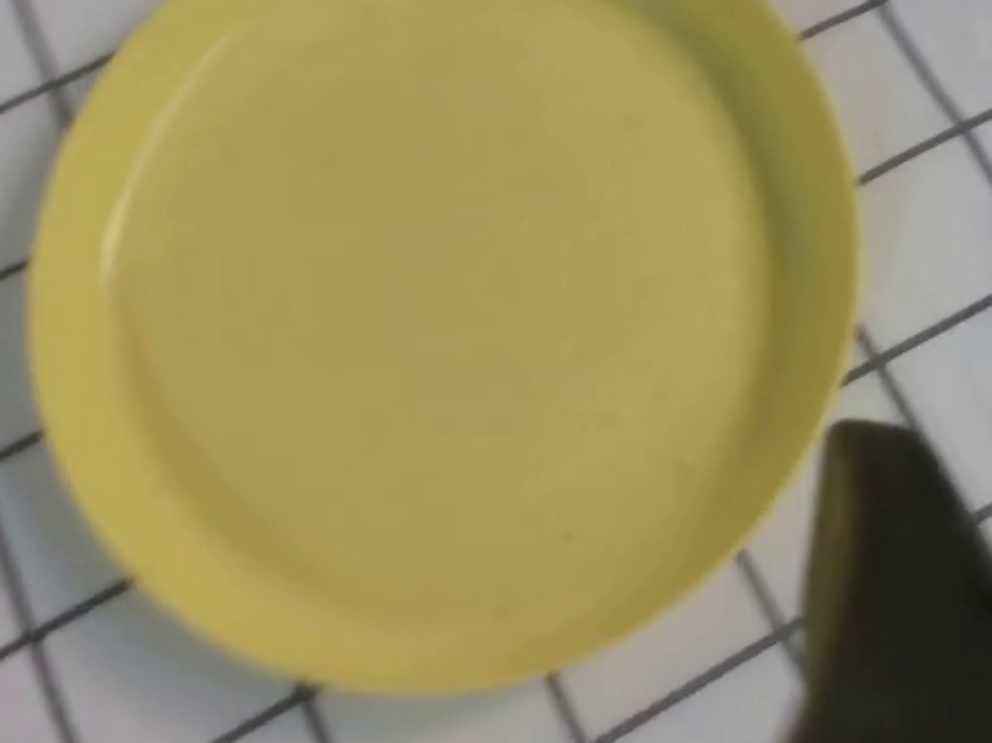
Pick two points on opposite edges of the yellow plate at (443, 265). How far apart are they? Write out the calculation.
Actual size ≈ 19.4 cm
Opposite edges: (76, 497), (809, 69)
Size in the image = √((809 − 76)² + (497 − 69)²) = 849 px
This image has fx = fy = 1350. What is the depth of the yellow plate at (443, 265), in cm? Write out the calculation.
Distance from the camera = focal length × actual size ÷ size in the image = 1350 × 19.4 ÷ 849 = 30.8 cm
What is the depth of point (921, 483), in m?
0.097
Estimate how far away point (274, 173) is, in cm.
33.6
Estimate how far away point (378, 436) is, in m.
0.315
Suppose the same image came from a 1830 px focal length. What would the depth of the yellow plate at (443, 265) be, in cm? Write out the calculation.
Distance from the camera = focal length × actual size ÷ size in the image = 1830 × 19.4 ÷ 849 = 41.8 cm
